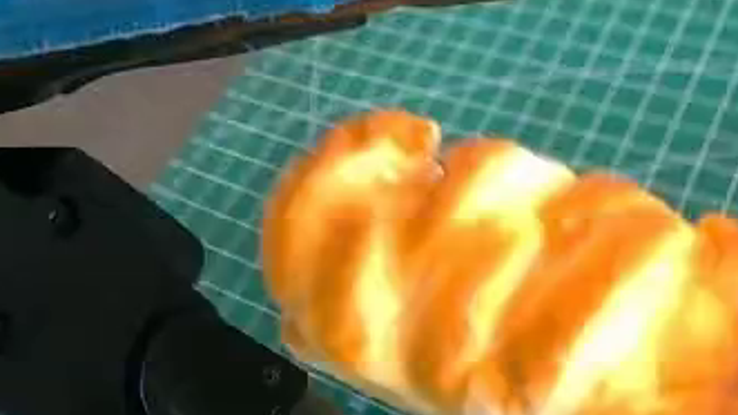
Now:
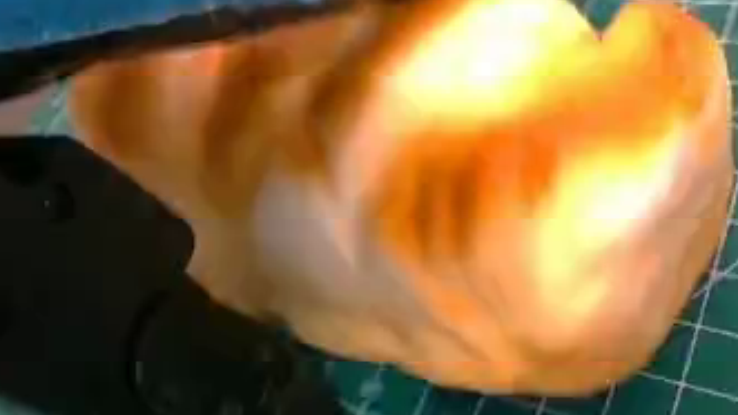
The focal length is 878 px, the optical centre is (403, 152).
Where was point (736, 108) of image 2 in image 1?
out of view
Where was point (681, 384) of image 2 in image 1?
out of view
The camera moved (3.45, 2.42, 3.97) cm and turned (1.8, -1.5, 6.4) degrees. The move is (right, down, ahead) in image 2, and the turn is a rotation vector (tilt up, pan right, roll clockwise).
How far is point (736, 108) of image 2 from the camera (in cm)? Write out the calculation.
In image 1: out of view, so can't triangulate
Depth by eye ≈ 15.2 cm
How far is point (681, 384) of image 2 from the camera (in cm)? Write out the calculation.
In image 1: out of view, so can't triangulate
Depth by eye ≈ 12.8 cm
